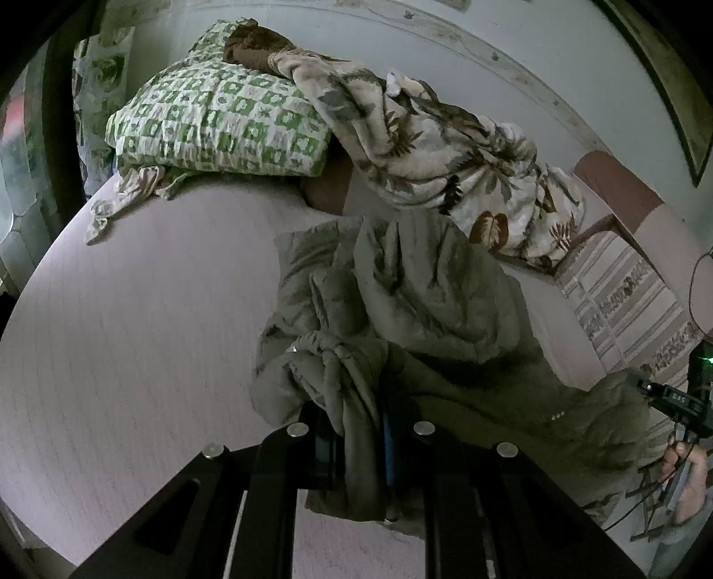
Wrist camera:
### Camera distance of pixel [505, 352]?
About 0.33 m

### 0.2 m: is pixel [165, 368] farther than that from the camera? Answer yes or no.
Yes

### Distance of pixel [272, 195] from camera < 1.3 m? Answer yes or no.
Yes

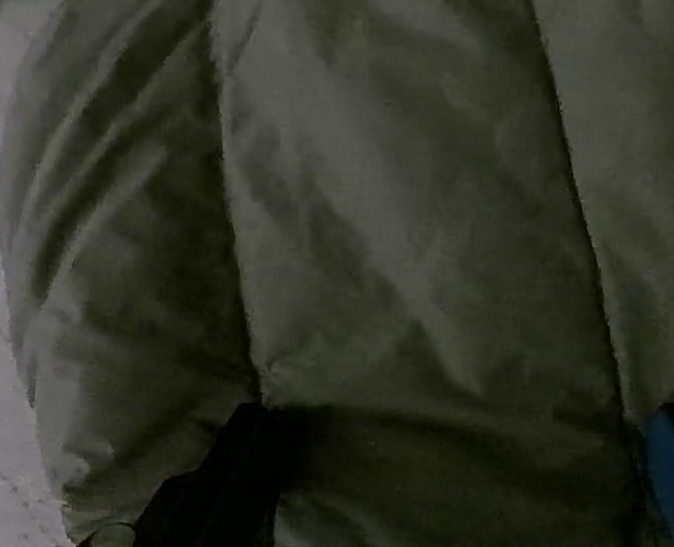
### Camera distance of pixel [453, 247]?
About 0.11 m

### 0.06 m: is pixel [282, 373] farther than that from the camera? Answer yes or no.
Yes

### Distance of pixel [634, 514] from camera < 0.13 m? Answer yes or no.
Yes

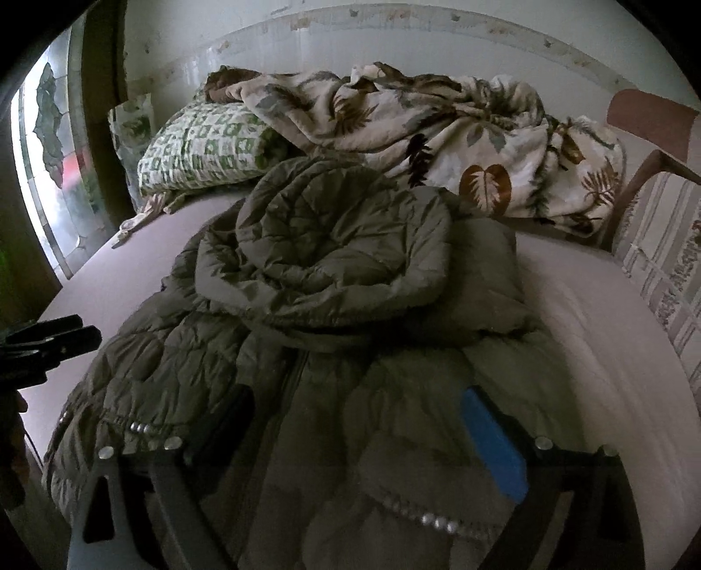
### Camera distance of pixel [515, 260]?
About 0.29 m

### 0.05 m: is pixel [485, 407] farther than that from the camera? Answer yes or no.
Yes

### Distance of pixel [263, 144] from camera < 0.6 m? Answer yes or no.
Yes

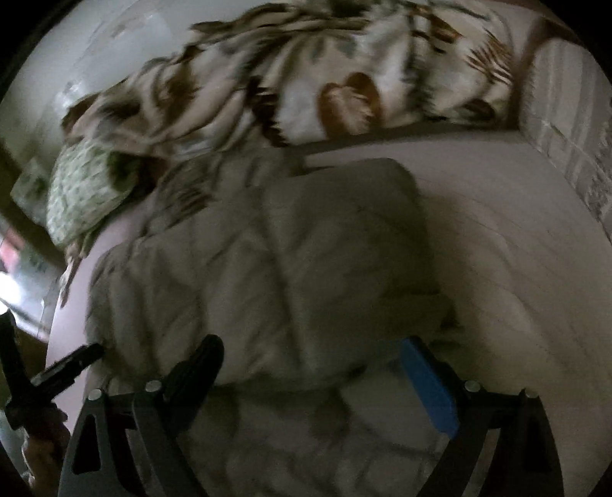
### Camera distance of pixel [320, 177]?
About 0.21 m

### 0.06 m: is pixel [371, 327] farther than that from the camera? Answer yes or no.
Yes

### Distance of pixel [350, 377] from camera < 0.2 m? Answer yes or no.
Yes

